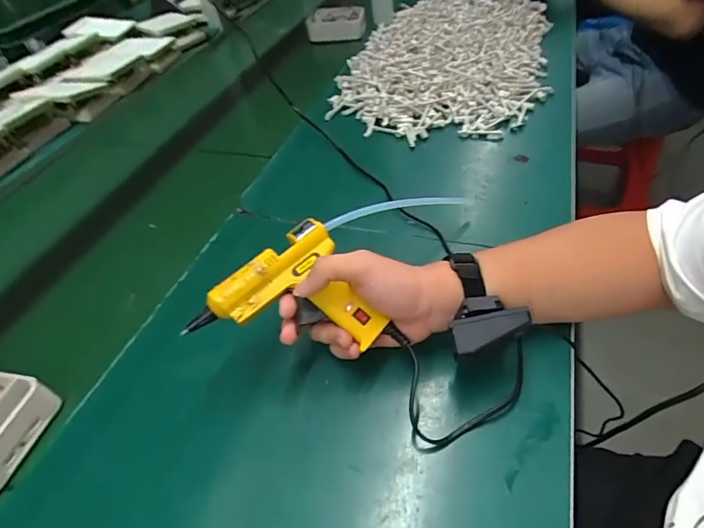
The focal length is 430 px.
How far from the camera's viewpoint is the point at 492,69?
0.775 m

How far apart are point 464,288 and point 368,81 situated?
560mm

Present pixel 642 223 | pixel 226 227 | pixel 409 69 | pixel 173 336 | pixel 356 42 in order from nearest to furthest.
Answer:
1. pixel 642 223
2. pixel 173 336
3. pixel 226 227
4. pixel 409 69
5. pixel 356 42

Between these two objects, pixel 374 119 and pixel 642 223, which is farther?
pixel 374 119

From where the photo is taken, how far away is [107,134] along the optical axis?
2.765 feet

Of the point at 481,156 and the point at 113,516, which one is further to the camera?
the point at 481,156

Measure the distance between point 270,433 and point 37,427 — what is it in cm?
21.0

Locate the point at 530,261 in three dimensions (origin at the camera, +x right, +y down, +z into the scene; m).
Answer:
(0.173, -0.002, 0.401)

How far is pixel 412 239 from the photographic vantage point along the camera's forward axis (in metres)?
0.531

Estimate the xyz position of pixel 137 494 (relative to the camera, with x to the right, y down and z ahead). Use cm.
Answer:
(-19.5, 21.2, 42.0)

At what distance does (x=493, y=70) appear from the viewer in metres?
0.767

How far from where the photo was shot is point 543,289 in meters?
0.398

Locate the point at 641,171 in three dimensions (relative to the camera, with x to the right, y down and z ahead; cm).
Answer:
(83.8, -26.9, 117.1)

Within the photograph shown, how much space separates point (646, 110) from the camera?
0.993 m

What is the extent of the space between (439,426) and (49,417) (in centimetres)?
36.5

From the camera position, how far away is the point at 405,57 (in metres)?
0.814

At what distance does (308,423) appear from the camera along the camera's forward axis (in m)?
0.429

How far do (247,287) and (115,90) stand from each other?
0.771m

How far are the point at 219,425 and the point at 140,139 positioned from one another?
2.146 feet

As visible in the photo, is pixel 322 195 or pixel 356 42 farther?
pixel 356 42

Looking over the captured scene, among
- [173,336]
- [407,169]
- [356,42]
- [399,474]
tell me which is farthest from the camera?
[356,42]

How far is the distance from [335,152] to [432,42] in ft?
1.218

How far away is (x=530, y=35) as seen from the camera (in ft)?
2.781
